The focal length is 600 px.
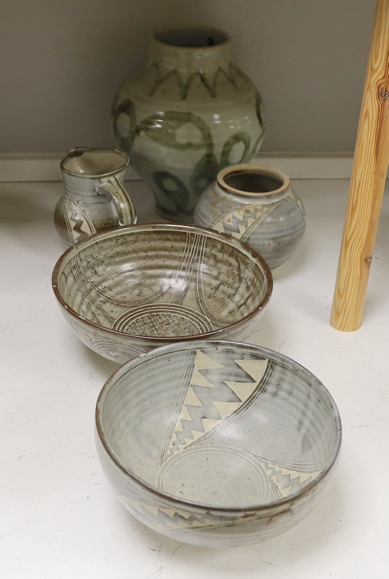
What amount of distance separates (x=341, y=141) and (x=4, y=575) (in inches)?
52.7

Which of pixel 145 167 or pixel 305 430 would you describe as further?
pixel 145 167

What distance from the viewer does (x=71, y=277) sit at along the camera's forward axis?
1.01 meters

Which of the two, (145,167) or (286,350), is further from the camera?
(145,167)

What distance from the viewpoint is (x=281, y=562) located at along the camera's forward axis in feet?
2.26

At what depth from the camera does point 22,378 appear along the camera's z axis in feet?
3.10

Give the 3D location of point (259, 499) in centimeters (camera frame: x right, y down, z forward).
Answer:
(8, 26, 74)

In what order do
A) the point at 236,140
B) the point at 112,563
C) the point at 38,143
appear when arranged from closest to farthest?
the point at 112,563
the point at 236,140
the point at 38,143

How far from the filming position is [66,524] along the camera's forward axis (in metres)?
0.72

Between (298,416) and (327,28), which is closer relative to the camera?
(298,416)

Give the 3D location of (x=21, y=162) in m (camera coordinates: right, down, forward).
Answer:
(-0.44, -0.32, 1.52)

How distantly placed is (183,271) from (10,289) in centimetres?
34

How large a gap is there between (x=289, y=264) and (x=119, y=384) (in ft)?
1.99

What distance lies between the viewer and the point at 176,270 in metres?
1.11

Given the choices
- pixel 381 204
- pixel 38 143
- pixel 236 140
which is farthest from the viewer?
pixel 38 143

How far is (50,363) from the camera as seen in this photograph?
0.98 metres

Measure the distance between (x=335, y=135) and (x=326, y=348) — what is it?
785mm

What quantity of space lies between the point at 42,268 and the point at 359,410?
0.68m

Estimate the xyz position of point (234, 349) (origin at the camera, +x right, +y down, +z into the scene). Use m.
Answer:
(0.06, 0.08, 0.83)

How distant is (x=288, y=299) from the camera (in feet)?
3.82

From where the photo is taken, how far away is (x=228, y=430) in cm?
83

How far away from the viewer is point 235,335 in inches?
34.0

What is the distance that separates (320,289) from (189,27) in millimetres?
644
